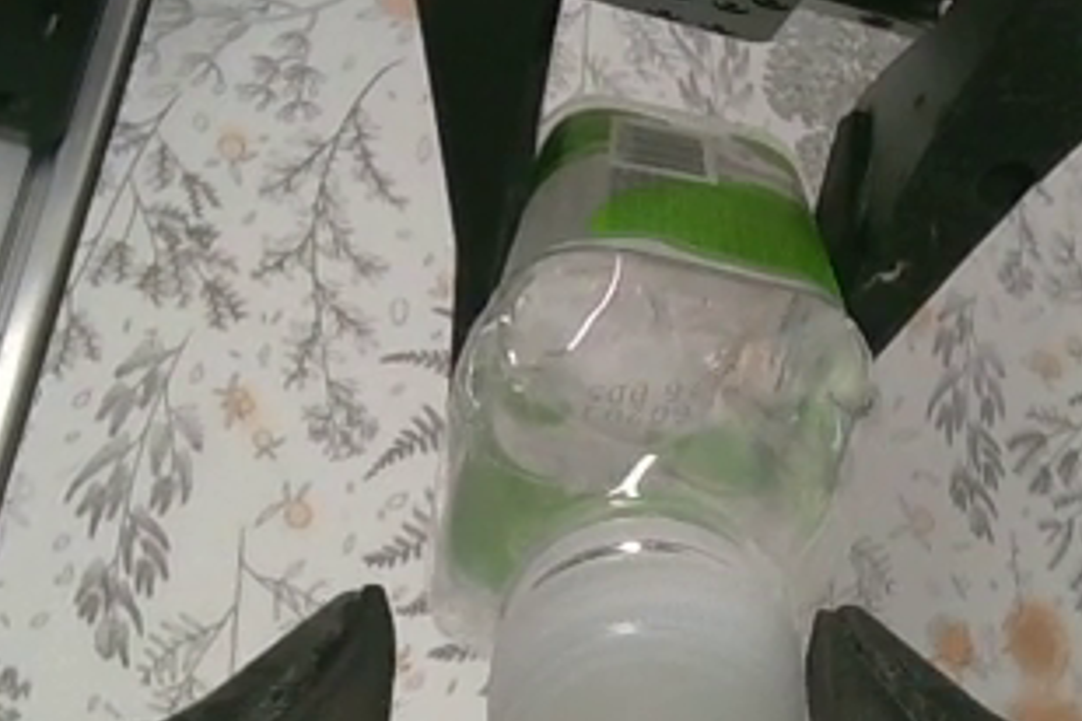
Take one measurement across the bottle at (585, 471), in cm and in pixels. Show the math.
Actual size ≈ 4.8 cm
Endpoints: (446, 445), (824, 518)
Size in the image = √((824 − 446)² + (518 − 445)²) = 385 px
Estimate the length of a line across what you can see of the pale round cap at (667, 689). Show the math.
Actual size ≈ 3.2 cm
Endpoints: (491, 689), (803, 689)
Size in the image = 803 − 491 = 312 px
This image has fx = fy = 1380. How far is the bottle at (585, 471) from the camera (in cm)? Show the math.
Distance from the camera = focal length × actual size ÷ size in the image = 1380 × 4.8 ÷ 385 = 17.2 cm
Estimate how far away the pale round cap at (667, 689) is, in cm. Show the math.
Distance from the camera = focal length × actual size ÷ size in the image = 1380 × 3.2 ÷ 312 = 14.2 cm
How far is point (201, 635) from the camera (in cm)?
43.0
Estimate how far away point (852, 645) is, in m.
0.129
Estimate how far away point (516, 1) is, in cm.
17.8
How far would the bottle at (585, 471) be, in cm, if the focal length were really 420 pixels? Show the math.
Distance from the camera = focal length × actual size ÷ size in the image = 420 × 4.8 ÷ 385 = 5.2 cm
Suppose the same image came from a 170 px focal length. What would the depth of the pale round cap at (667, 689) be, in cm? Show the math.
Distance from the camera = focal length × actual size ÷ size in the image = 170 × 3.2 ÷ 312 = 1.7 cm
